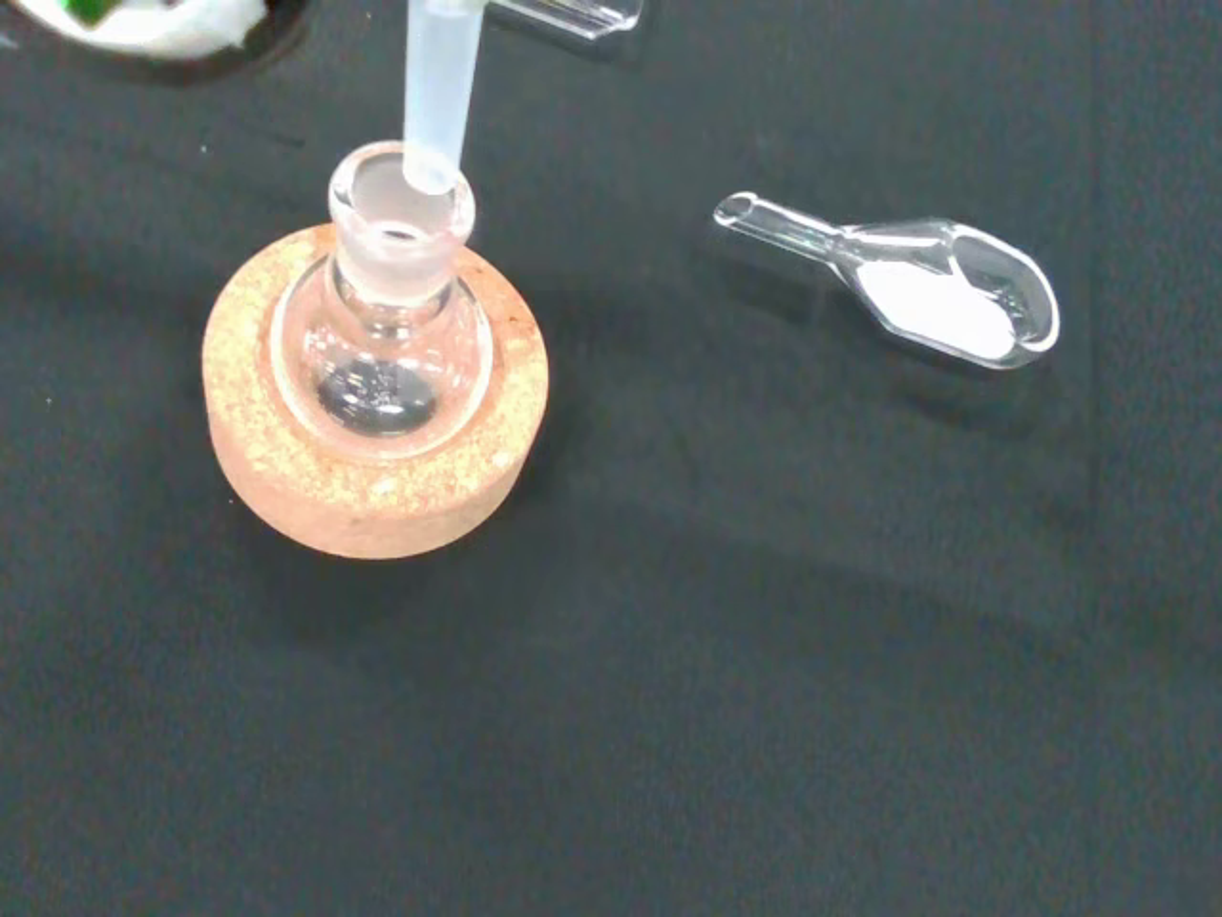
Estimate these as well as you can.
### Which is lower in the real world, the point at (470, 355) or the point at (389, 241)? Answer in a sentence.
Of the point at (470, 355) and the point at (389, 241), the point at (470, 355) is lower.

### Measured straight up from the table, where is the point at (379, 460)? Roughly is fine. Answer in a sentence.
Measured up from the table, the point at (379, 460) is at 29 mm.

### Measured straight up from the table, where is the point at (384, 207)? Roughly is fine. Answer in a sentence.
Measured up from the table, the point at (384, 207) is at 91 mm.

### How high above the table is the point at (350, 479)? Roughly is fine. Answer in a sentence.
The point at (350, 479) is 29 mm above the table.

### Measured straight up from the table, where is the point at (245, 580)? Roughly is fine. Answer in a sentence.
Measured up from the table, the point at (245, 580) is at 0 mm.

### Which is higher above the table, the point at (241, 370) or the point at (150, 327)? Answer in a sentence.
The one that's higher is the point at (241, 370).

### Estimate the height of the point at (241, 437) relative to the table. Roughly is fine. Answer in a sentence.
Relative to the table, the height of the point at (241, 437) is 29 mm.

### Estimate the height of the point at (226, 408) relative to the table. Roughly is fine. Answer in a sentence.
The point at (226, 408) is 29 mm above the table.

